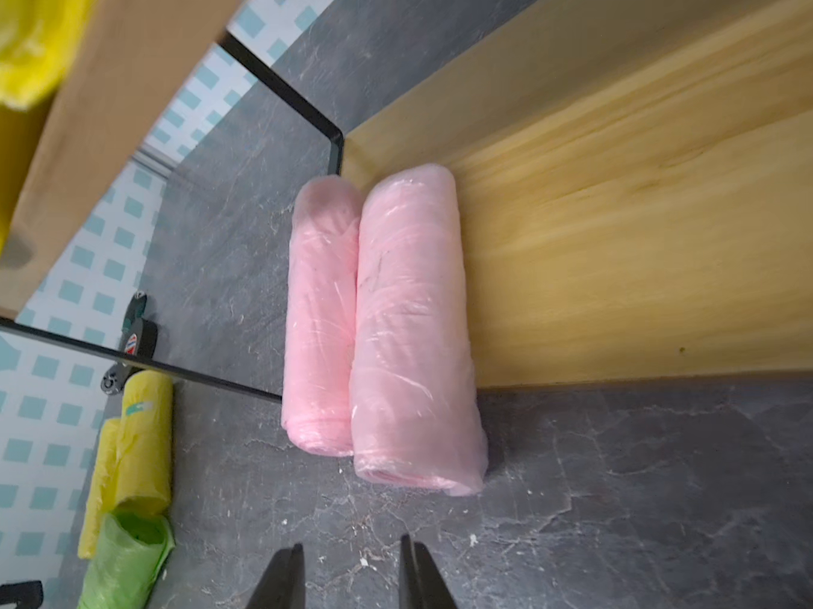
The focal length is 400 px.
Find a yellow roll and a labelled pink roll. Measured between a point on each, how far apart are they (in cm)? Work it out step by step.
Yellow roll: at (145, 429), depth ~ 40.0 cm
Labelled pink roll: at (418, 434), depth ~ 14.1 cm
Difference in the image plane ~ 22.9 cm
Depth difference = 40.0 - 14.1 = 25.9 cm
Straight-line distance = sqrt(difference in the image plane**2 + depth difference**2) = sqrt(22.9**2 + 25.9**2) = 34.6 cm
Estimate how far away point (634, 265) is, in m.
0.150
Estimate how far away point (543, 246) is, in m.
0.178
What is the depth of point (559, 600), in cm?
14.7
